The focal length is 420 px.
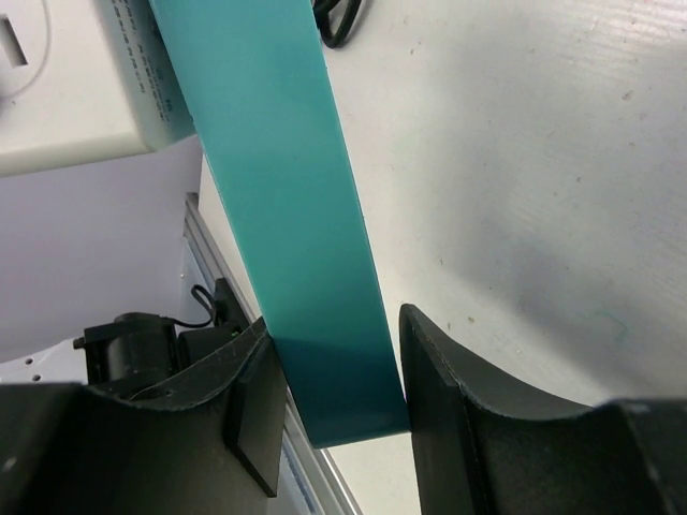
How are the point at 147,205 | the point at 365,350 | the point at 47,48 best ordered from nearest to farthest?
the point at 47,48
the point at 365,350
the point at 147,205

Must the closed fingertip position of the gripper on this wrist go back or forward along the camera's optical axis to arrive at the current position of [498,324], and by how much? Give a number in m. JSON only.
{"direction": "forward", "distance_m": 0.042}

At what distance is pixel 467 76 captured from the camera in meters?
0.195

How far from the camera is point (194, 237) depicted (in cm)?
61.8

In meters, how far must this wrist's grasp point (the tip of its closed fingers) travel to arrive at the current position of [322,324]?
0.041

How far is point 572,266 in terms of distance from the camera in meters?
0.161

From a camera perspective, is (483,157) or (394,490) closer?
(483,157)

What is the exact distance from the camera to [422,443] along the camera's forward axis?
10.1 cm

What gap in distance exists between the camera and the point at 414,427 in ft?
0.369

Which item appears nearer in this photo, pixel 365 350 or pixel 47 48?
pixel 47 48

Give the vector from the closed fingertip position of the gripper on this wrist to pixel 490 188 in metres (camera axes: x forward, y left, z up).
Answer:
(0.040, -0.063, 0.052)

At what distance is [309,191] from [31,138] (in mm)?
55

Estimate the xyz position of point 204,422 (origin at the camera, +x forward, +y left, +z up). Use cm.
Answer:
(5.6, 2.0, -2.1)

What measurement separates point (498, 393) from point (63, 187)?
639 millimetres

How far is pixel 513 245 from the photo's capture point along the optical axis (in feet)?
0.595

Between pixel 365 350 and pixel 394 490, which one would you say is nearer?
pixel 365 350

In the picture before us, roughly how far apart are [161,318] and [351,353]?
353mm

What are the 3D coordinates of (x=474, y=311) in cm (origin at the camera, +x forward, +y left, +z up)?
(20.2, -5.9, -2.3)

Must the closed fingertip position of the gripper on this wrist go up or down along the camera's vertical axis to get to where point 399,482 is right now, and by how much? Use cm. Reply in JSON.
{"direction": "down", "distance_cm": 11.8}

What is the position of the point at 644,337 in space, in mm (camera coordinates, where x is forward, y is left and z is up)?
(142, -99, -25)

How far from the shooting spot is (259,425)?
8.7 cm

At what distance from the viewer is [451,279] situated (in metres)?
0.213

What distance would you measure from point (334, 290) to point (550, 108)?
0.120 meters

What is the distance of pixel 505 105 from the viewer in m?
0.180

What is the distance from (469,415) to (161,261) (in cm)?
70.2

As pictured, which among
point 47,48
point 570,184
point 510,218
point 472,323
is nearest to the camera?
point 47,48

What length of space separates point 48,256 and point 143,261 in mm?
124
